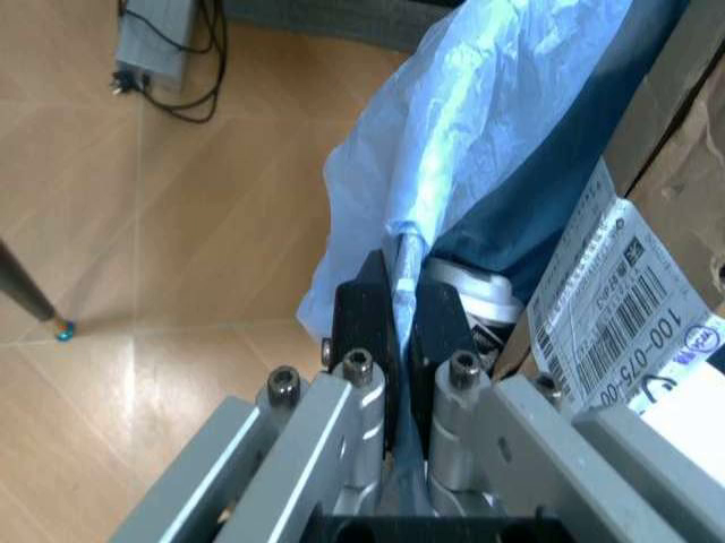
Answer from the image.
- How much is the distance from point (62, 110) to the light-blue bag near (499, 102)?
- 99.8cm
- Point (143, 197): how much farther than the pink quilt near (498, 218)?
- Not in frame
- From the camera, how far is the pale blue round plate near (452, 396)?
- Not in frame
